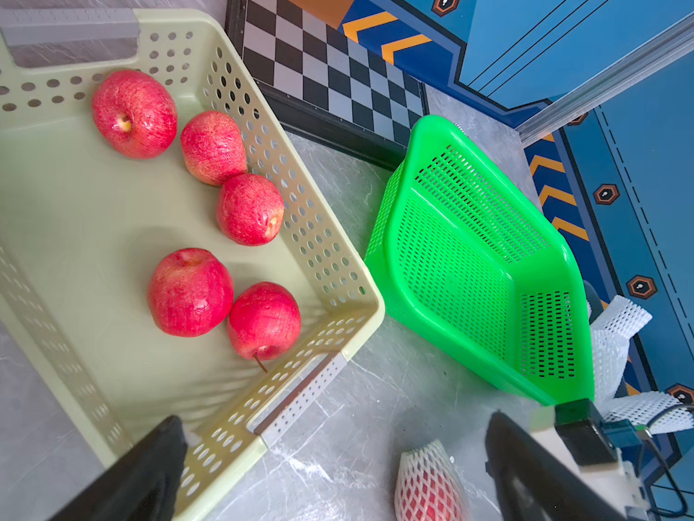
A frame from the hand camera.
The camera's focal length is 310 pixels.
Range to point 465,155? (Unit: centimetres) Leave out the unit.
43.1
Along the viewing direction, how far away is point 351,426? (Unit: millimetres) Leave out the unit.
321
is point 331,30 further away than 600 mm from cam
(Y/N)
N.
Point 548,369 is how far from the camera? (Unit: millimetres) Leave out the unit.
463
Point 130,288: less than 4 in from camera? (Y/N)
N.
